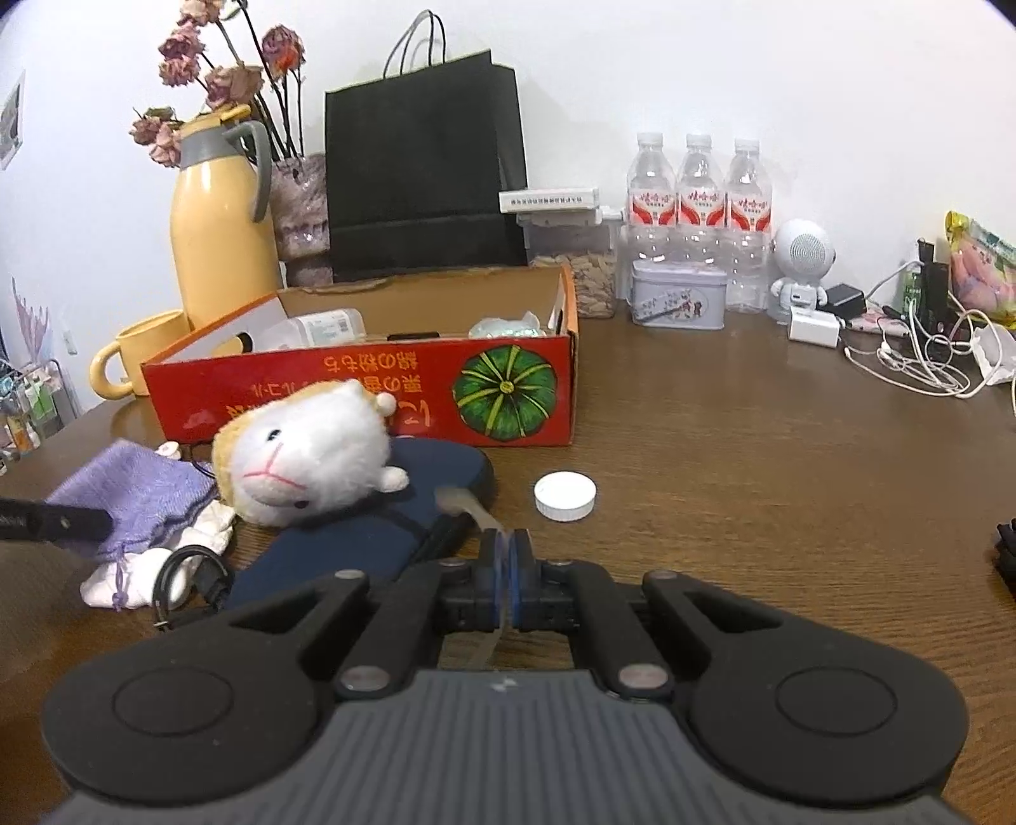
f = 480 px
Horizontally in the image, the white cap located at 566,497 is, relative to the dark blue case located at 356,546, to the right.
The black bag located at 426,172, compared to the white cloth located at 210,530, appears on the right side in the image.
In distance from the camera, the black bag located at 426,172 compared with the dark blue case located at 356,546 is farther.
